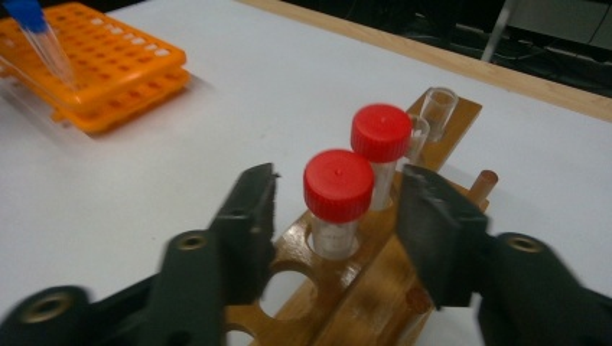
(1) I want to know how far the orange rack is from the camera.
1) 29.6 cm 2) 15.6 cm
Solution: 1
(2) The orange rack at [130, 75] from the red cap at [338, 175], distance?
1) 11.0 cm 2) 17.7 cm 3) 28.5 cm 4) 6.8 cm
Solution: 3
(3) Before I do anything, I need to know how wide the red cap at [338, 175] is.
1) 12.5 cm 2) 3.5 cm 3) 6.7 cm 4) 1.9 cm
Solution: 4
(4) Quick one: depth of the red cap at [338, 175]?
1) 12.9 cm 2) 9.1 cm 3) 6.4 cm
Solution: 2
